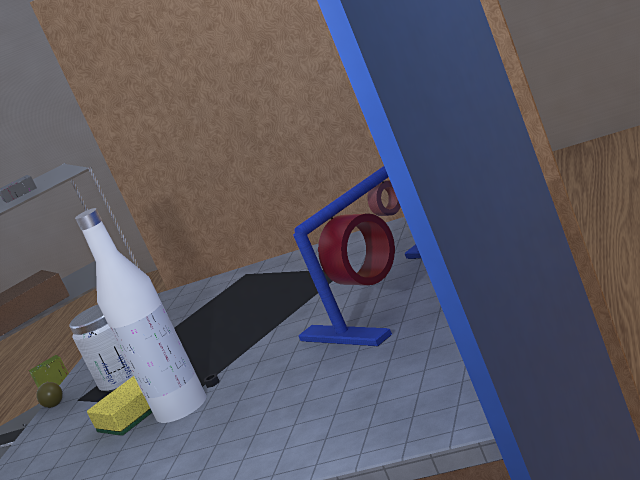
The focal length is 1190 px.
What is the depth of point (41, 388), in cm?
182.8
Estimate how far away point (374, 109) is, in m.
1.117
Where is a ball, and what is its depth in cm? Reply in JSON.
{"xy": [49, 394], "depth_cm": 182.2}
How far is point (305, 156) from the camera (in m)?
2.226
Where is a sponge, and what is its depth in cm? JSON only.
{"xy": [120, 409], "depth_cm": 162.9}
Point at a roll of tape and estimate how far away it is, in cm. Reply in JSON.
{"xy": [375, 249], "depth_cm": 164.8}
